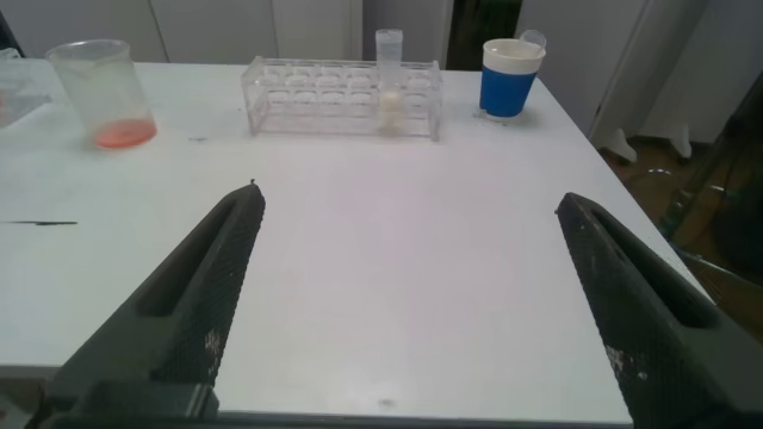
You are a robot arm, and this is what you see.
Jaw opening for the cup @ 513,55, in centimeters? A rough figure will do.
6 cm

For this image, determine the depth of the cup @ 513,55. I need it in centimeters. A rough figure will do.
52 cm

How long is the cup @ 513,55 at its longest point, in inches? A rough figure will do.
4 in

